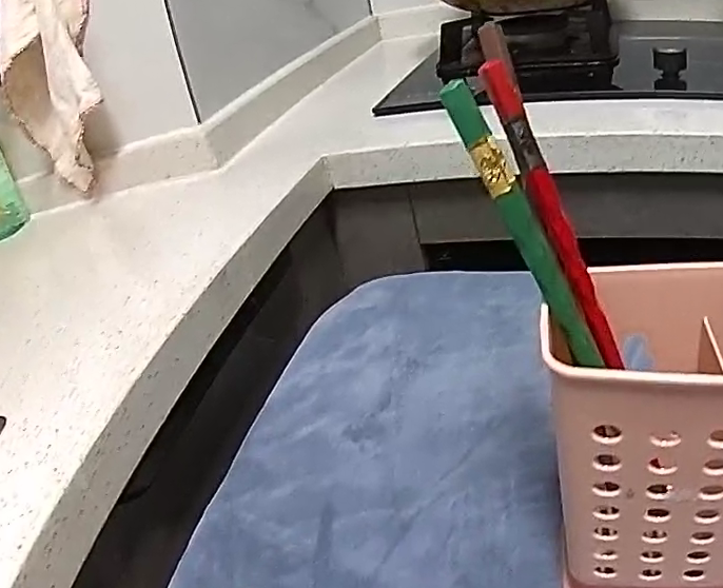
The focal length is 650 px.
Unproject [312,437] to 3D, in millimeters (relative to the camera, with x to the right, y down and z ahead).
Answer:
(-32, 88, 399)

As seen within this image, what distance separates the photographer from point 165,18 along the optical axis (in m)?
0.636

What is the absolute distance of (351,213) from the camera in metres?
0.703

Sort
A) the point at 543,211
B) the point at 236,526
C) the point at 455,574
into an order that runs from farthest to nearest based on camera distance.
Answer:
the point at 236,526 → the point at 455,574 → the point at 543,211

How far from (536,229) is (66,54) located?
2.105ft

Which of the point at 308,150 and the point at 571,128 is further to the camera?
the point at 308,150

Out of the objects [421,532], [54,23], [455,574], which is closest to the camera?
[455,574]

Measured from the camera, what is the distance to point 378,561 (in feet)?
1.014

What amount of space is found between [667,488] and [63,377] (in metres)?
0.408

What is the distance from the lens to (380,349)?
45.6 centimetres

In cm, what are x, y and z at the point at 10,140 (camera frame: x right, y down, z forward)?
(-49.9, -22.5, 79.2)

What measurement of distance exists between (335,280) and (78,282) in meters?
0.280

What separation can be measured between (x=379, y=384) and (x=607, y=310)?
0.217m

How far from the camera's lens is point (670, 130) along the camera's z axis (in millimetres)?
537

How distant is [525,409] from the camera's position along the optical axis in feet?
1.213

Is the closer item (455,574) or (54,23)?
(455,574)

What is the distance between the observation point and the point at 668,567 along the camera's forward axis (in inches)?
8.70

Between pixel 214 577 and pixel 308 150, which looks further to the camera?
pixel 308 150

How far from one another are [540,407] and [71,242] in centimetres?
55.9

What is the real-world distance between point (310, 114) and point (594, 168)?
387 millimetres

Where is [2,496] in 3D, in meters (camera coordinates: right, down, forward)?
(-0.235, 0.111, 0.351)

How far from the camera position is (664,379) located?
0.559 ft

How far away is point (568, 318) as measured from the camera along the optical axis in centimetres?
21.2
